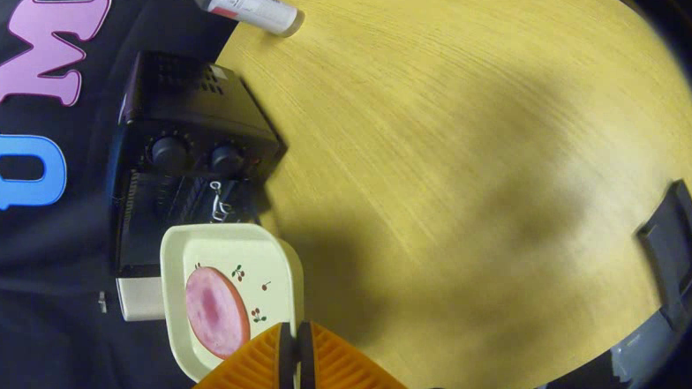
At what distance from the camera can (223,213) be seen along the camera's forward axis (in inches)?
12.54

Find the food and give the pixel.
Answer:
(217, 310)

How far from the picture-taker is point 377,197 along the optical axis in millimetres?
271

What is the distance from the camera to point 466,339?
0.203m

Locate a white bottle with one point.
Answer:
[241,3]

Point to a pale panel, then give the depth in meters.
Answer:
(141, 295), 0.513 meters

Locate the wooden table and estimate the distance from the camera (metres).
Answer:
(470, 173), 0.214 metres

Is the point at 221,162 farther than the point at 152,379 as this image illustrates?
No

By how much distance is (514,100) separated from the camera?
185mm

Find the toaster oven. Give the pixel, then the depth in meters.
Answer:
(188, 137), 0.245 meters

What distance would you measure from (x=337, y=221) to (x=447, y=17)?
0.267 metres

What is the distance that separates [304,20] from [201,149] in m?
0.261

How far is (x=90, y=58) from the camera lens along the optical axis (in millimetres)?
397

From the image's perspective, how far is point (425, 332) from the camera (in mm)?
229

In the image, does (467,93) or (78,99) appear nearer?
(467,93)

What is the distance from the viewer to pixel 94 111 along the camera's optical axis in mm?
495

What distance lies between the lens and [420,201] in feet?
0.794

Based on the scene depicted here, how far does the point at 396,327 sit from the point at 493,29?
1.061ft

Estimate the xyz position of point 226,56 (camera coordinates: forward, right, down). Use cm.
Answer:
(49.6, -23.0, -33.2)

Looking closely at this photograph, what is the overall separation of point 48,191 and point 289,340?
92.9 cm

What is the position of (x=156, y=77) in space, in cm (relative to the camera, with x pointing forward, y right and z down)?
(25.4, -20.7, -16.1)

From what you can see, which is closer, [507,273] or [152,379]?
[507,273]
